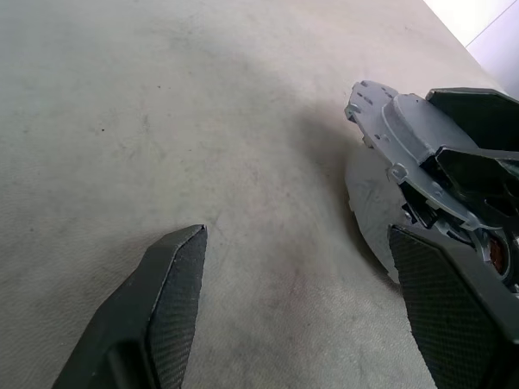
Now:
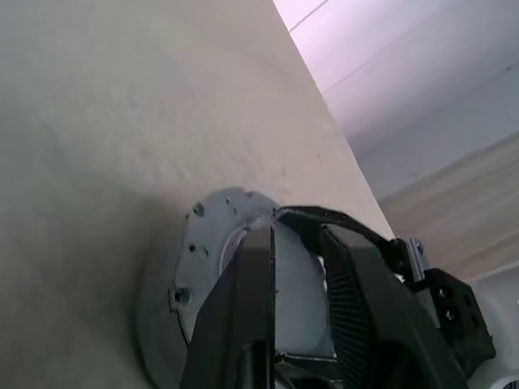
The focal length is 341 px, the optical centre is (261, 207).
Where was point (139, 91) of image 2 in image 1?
[321, 97]
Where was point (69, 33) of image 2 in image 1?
[264, 61]
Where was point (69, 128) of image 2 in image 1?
[287, 140]
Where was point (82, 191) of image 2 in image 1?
[309, 190]
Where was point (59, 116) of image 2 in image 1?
[278, 131]
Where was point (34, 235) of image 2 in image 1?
[290, 229]
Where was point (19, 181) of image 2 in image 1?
[270, 188]
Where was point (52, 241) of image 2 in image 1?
[302, 233]
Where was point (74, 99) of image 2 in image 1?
[283, 115]
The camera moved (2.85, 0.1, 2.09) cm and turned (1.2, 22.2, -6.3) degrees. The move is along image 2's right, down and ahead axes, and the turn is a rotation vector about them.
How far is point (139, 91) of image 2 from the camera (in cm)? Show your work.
Same point in image 1: (321, 97)
Lens distortion: small
With the camera's turn undone = (321, 97) rotated by (-1.2, -22.2, 6.3) degrees = (199, 105)
Disparity in x = 199 - 139 = 60 px
Pixels from centre = 199 - 261 = -62 px
Depth = (focal length * move right - pixels from centre * move ahead) / disparity = (341 * 2.85 - (-62) * 2.09) / 60 = (971.85 - (-129.58)) / 60 = 1101.43 / 60 = 18.4 cm
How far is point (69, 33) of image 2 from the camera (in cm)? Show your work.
Same point in image 1: (264, 61)
Lens distortion: too large to triangulate
Depth by eye: about 15.2 cm
